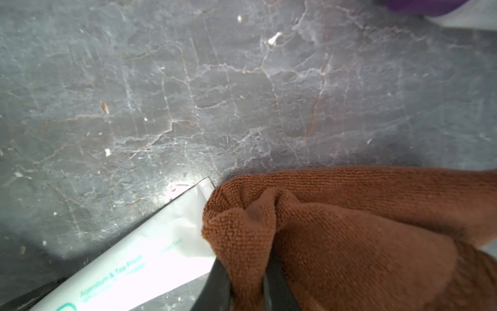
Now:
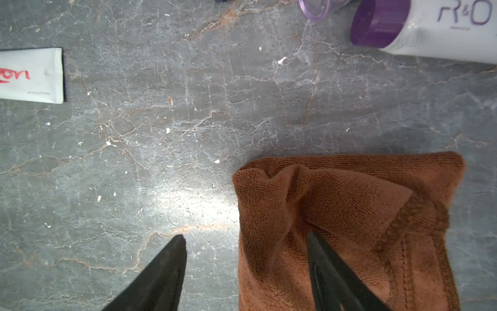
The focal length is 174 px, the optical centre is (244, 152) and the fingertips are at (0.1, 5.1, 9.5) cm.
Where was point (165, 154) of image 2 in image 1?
[109, 186]
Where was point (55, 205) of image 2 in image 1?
out of view
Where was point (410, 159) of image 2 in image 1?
[454, 184]
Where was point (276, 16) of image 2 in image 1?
out of view
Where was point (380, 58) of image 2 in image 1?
[422, 33]
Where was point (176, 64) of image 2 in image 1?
[105, 47]
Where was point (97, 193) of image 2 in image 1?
[18, 244]
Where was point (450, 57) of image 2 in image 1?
out of view
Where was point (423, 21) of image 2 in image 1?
out of view
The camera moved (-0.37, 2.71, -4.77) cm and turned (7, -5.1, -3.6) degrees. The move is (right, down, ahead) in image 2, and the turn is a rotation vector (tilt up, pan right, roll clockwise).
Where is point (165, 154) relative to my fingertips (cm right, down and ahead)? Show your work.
Match in image 1: (109, 186)
Lens distortion: small
Corrected for the turn = (109, 186) rotated by (-7, 5.1, 3.6) degrees = (127, 198)
Disparity in y = 198 - 154 = 44 px
Pixels from centre = 198 - 152 = 46 px
Depth = (focal length * move down - pixels from centre * move ahead) / disparity = (174 * 2.71 - 46 * (-4.77)) / 44 = (471.54 - (-219.42)) / 44 = 690.96 / 44 = 15.7 cm
Right of the camera = (x - centre x) * depth / focal length = (165 - 244) * 15.7 / 174 = -7.1 cm
Down from the camera = (y - centre y) * depth / focal length = (154 - 152) * 15.7 / 174 = 0.2 cm
Offset = (right, down, depth) - fingertips = (-7.1, 0.2, 15.7) - (0.1, 5.1, 9.5) = (-7.2, -4.9, 6.2) cm
Between the fingers? no
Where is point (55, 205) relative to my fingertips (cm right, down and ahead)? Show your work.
Match in image 1: out of view, so can't triangulate
Depth by eye: about 18.7 cm
Right of the camera: about -20.5 cm
Down from the camera: about 5.4 cm
Offset = (right, down, depth) - fingertips = (-20.5, 5.4, 18.7) - (0.1, 5.1, 9.5) = (-20.6, 0.3, 9.2) cm
Between the fingers? no
